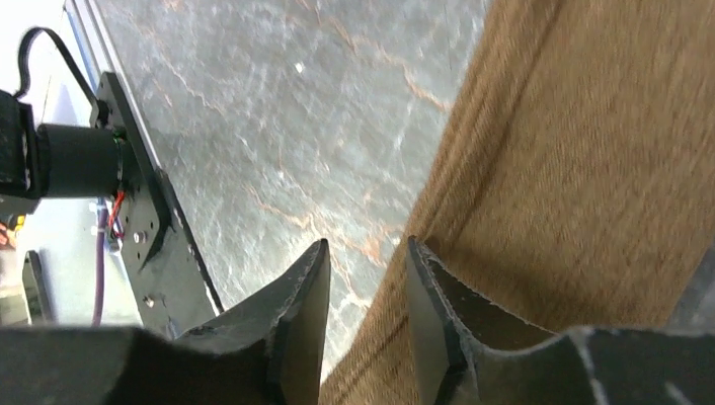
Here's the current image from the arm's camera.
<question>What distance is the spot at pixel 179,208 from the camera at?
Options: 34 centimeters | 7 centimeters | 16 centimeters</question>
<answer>34 centimeters</answer>
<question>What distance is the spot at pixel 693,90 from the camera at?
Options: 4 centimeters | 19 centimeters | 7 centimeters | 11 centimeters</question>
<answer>11 centimeters</answer>
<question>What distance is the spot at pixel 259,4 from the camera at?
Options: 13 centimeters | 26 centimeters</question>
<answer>26 centimeters</answer>
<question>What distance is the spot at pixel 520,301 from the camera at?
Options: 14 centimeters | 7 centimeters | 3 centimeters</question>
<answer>14 centimeters</answer>
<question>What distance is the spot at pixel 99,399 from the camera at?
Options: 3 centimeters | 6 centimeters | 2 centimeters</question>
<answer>3 centimeters</answer>
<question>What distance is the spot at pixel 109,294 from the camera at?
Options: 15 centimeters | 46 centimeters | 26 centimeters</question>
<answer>46 centimeters</answer>
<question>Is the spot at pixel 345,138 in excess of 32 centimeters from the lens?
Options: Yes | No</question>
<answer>No</answer>
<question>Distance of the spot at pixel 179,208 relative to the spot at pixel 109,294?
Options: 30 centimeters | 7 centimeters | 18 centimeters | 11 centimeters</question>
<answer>18 centimeters</answer>
